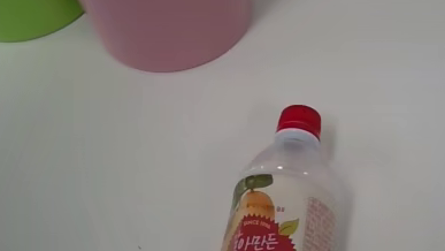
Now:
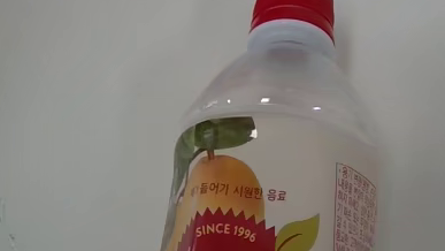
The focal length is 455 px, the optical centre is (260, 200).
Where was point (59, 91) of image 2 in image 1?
[166, 159]
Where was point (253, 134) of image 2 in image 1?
[272, 182]
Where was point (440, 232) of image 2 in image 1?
[379, 245]
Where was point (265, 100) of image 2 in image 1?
[279, 167]
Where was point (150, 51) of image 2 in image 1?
[219, 138]
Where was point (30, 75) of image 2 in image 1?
[150, 149]
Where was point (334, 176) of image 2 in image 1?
[308, 203]
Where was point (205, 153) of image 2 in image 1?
[249, 190]
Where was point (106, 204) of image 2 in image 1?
[190, 222]
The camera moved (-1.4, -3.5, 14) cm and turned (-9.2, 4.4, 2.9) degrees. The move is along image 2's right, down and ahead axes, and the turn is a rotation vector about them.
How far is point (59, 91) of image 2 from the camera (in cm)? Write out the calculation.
In image 1: (166, 159)
Lens distortion: small
With the camera's turn undone = (166, 159) rotated by (9.2, -4.4, -2.9) degrees = (122, 88)
Parallax in x = 122 - 59 = 63 px
Pixels from centre = 122 - 260 = -138 px
Depth = (focal length * move right - pixels from centre * move ahead) / parallax = (455 * (-1.4) - (-138) * 14) / 63 = (-637 - (-1932)) / 63 = 1295 / 63 = 20.6 cm
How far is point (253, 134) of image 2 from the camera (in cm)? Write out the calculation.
In image 1: (272, 182)
Lens distortion: small
With the camera's turn undone = (272, 182) rotated by (9.2, -4.4, -2.9) degrees = (234, 108)
Parallax in y = 108 - 134 = -26 px
Pixels from centre = 108 - 200 = -92 px
Depth = (focal length * move down - pixels from centre * move ahead) / parallax = (455 * (-3.5) - (-92) * 14) / (-26) = (-1592.5 - (-1288)) / (-26) = -304.5 / (-26) = 11.7 cm
